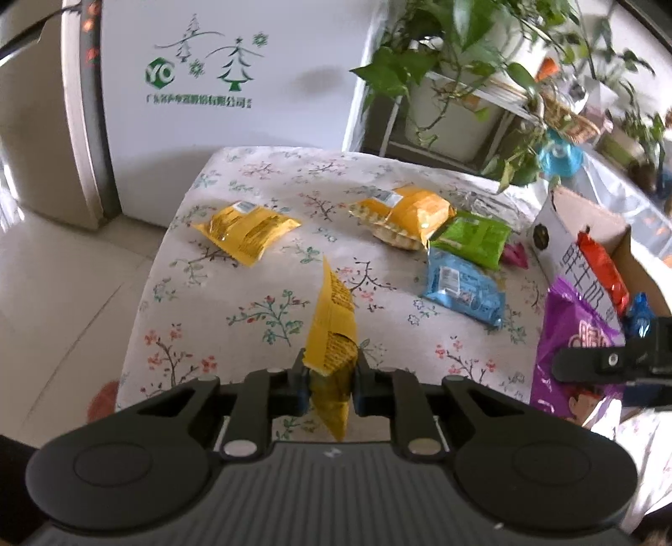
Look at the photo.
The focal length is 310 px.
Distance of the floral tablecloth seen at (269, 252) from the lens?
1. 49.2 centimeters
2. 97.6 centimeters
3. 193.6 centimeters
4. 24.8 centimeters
4. 24.8 centimeters
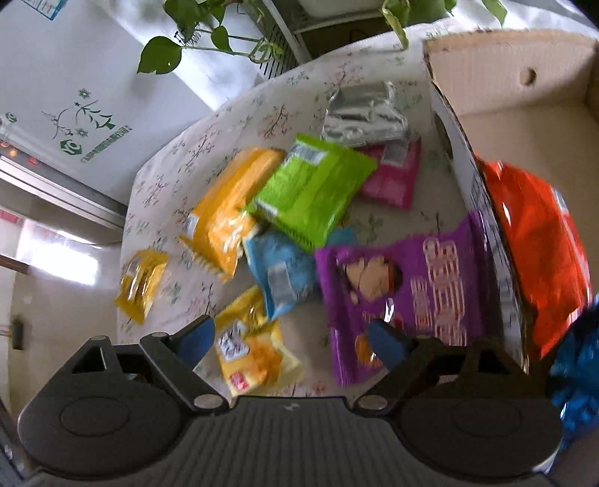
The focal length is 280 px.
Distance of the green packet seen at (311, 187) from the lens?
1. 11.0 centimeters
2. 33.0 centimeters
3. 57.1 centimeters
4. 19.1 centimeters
4. 19.1 centimeters
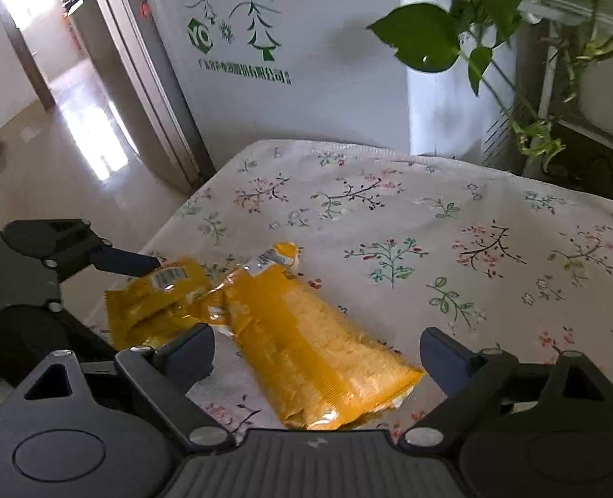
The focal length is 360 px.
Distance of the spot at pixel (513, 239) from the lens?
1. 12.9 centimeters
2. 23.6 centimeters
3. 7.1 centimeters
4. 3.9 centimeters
2. 23.6 centimeters
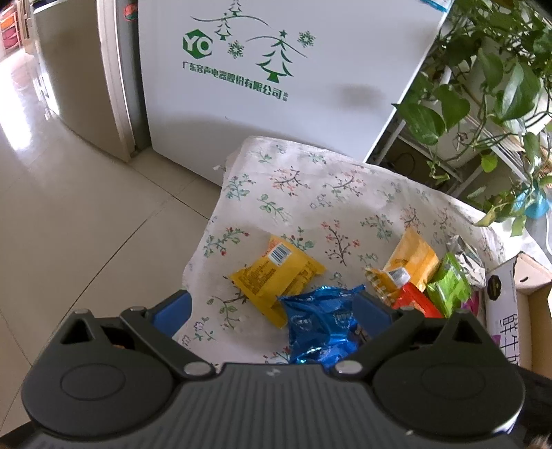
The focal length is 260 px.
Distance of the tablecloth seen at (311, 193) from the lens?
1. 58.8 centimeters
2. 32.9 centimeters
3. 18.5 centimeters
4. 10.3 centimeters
2. 32.9 centimeters
